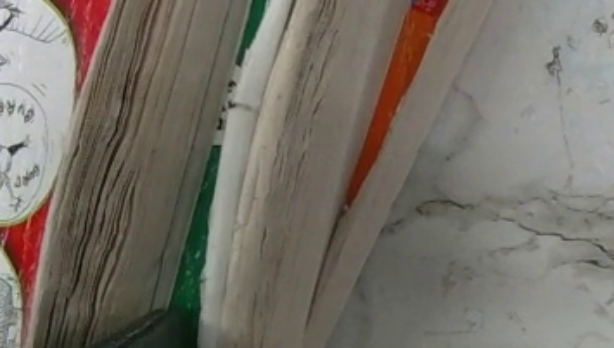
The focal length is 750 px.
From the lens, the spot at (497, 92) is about 23 centimetres away.
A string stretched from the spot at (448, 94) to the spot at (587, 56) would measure 4 centimetres.
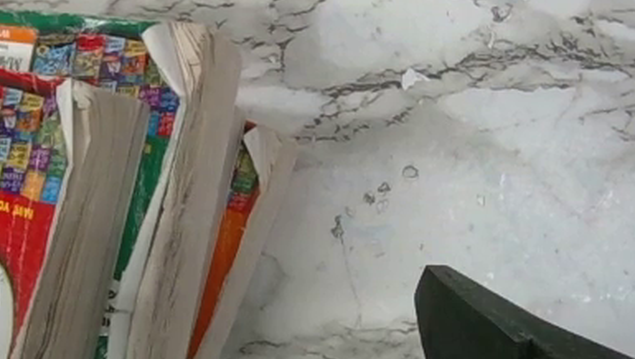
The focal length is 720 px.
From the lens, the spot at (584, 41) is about 29 centimetres away.
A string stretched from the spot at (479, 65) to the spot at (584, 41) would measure 4 centimetres.
